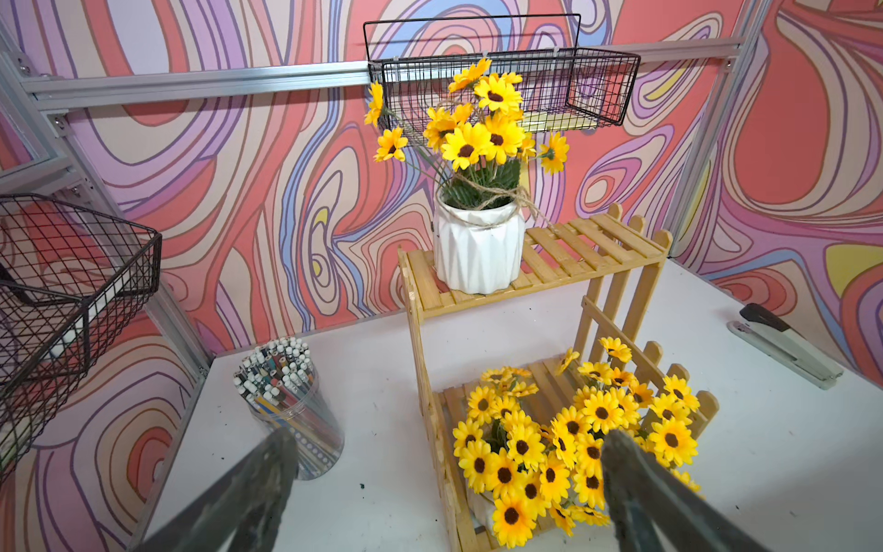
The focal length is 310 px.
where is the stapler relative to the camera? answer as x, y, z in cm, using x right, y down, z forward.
(59.5, 10.2, 56.8)
